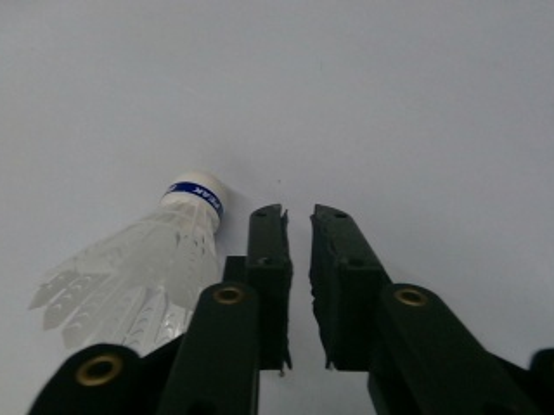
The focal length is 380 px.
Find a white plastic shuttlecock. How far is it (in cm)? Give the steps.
Location: (118, 296)
Edge pixels: (64, 340), (217, 227)
Span in the image = √((217 - 64)² + (340 - 227)²) = 190 px
Actual span ≈ 7.3 cm
Depth = focal length · actual span / span in the image = 380 · 7.3 / 190 = 14.6 cm
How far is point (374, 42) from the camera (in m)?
0.218
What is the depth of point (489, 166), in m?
0.170
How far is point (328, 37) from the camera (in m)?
0.224
